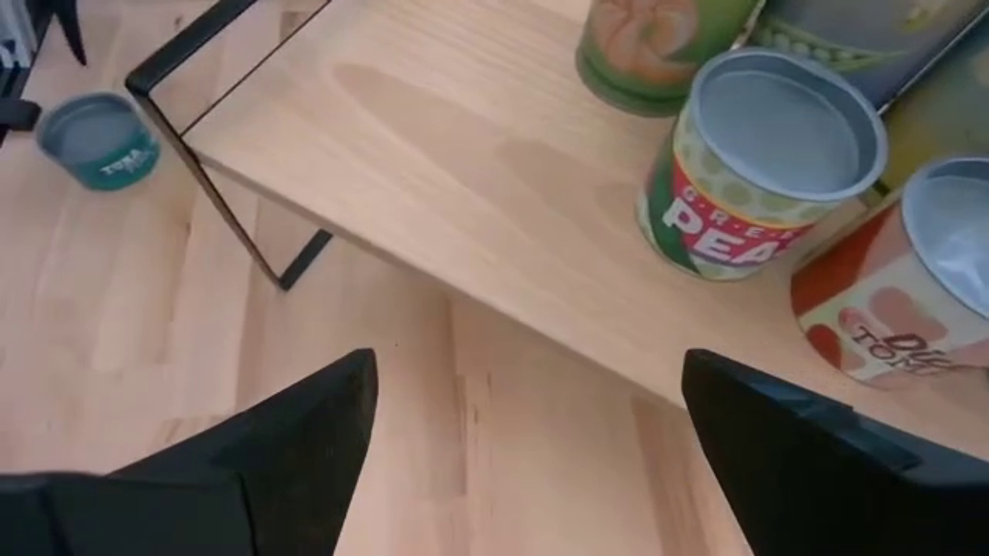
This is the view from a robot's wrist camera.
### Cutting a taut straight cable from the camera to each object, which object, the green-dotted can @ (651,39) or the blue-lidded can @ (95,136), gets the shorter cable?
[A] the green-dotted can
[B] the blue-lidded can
A

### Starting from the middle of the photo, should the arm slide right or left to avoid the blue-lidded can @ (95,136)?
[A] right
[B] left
A

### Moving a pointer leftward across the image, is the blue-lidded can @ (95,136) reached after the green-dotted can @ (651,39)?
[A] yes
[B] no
A

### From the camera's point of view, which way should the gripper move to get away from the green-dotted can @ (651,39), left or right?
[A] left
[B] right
A

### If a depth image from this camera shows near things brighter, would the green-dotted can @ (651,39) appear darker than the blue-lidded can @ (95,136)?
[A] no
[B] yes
A

